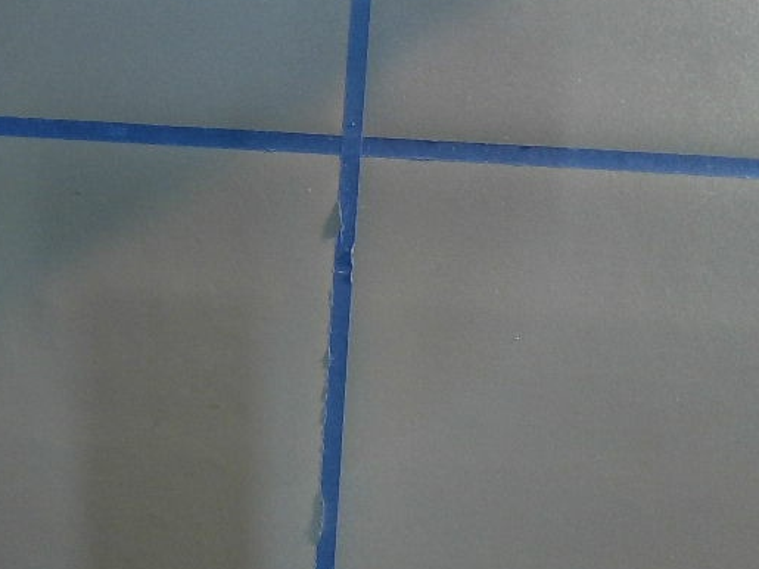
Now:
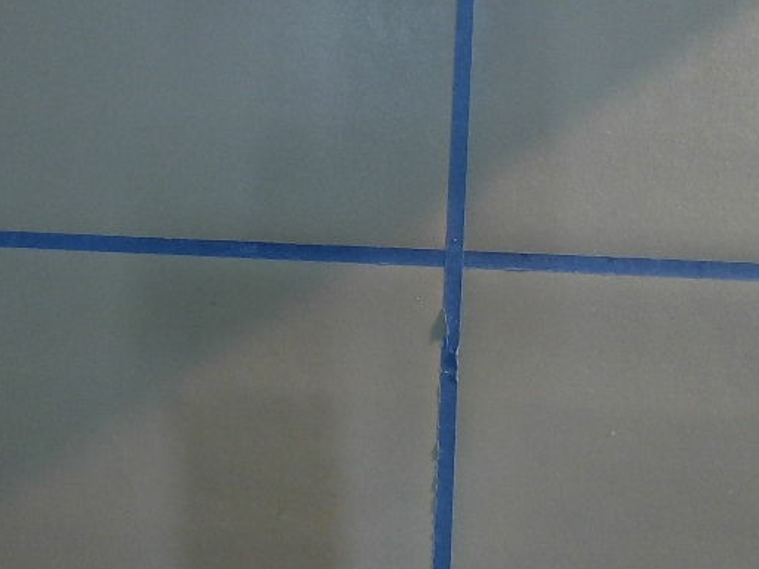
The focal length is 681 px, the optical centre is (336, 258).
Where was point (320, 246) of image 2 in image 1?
[201, 130]
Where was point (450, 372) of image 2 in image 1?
[344, 271]
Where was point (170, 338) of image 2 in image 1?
[29, 233]
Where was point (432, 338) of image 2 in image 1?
[325, 234]
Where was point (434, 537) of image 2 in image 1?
[323, 449]
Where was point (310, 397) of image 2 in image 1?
[188, 299]
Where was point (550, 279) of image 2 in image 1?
[456, 170]
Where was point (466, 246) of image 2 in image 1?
[365, 132]
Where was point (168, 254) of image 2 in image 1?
[26, 137]
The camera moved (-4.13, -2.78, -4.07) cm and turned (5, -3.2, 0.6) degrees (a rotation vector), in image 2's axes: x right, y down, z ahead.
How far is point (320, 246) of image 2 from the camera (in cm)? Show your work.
Match in image 1: (201, 130)
Lens distortion: small
Corrected for the turn = (201, 130) rotated by (-5, 3.2, -0.6) degrees = (241, 193)
Disparity in x = 241 - 320 = -79 px
Pixels from centre = 241 - 336 = -95 px
Depth = (focal length · move right - pixels from centre · move ahead) / disparity = (681 · (-4.13) - (-95) · (-4.07)) / (-79) = (-2812.53 - 386.65) / (-79) = -3199.18 / (-79) = 40.5 cm
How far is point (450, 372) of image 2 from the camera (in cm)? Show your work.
Match in image 1: (344, 271)
Lens distortion: small
Corrected for the turn = (344, 271) rotated by (-5, 3.2, -0.6) degrees = (383, 331)
Disparity in x = 383 - 450 = -67 px
Pixels from centre = 383 - 336 = 47 px
Depth = (focal length · move right - pixels from centre · move ahead) / disparity = (681 · (-4.13) - 47 · (-4.07)) / (-67) = (-2812.53 - (-191.29)) / (-67) = -2621.24 / (-67) = 39.1 cm
